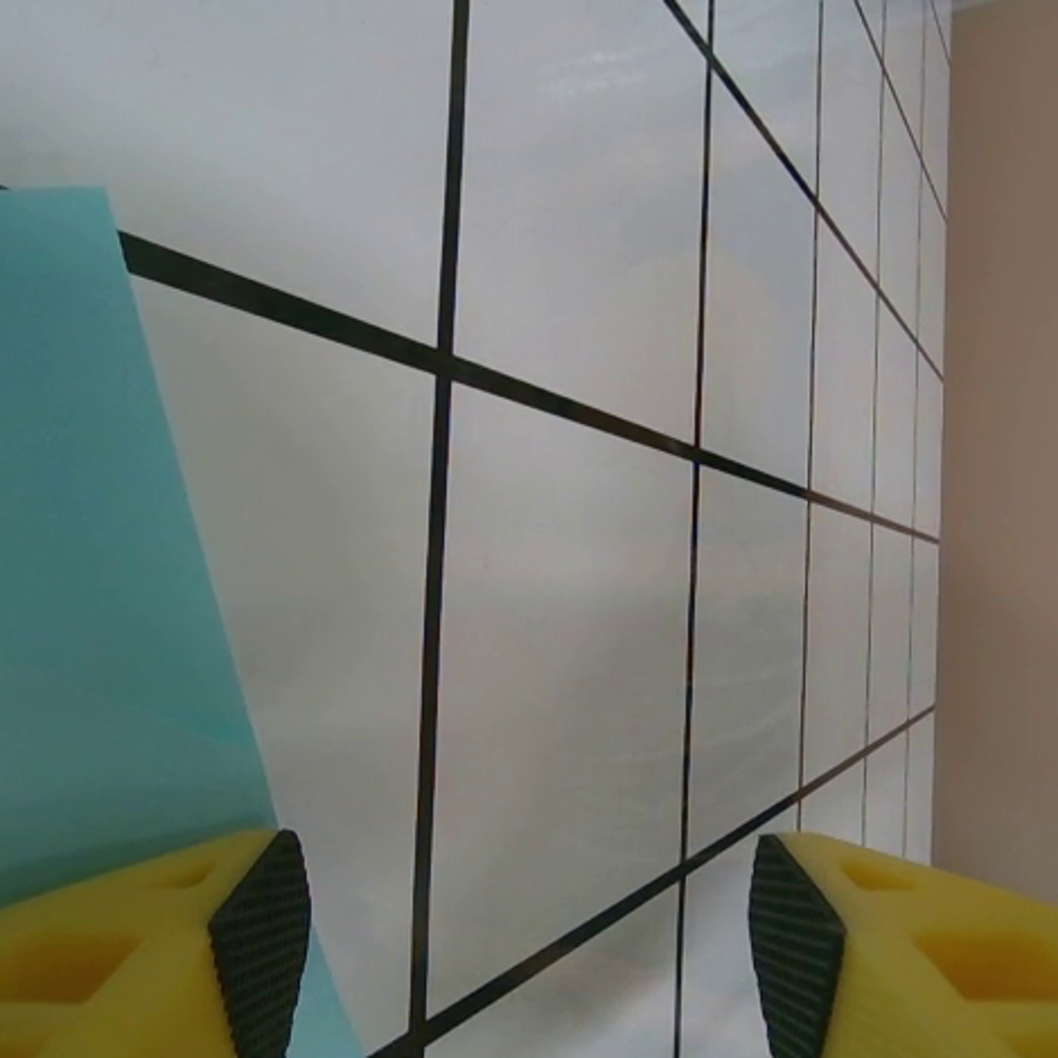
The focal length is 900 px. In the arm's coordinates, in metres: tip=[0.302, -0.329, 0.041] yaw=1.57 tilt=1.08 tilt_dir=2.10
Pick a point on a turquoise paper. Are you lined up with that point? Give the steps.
Turquoise paper: at (25, 720)
Spot straight below the gripper: (301, 820)
Gap right in the image ≈ -0.035 m
Gap up in the image ≈ 0.018 m
Image right, in the arm's axes = (cos(yaw), sin(yaw)) = (cos(1.57), sin(1.57)) = (0.001, 1.000)
Image up, in the arm's axes = (-sin(yaw), cos(yaw)) = (-1.000, 0.001)
Move = gap right · image right + gap up · image up = -0.035 · (0.001, 1.000) + 0.018 · (-1.000, 0.001) = (-0.018, -0.035) m
Goal = tip + move = (0.302, -0.329) + (-0.018, -0.035) = (0.284, -0.364) m
Length of the move = √((-0.018)² + (-0.035)²) = 0.039 m
Lined up (within 0.02 m)? 0.039 ≥ 0.02, so no
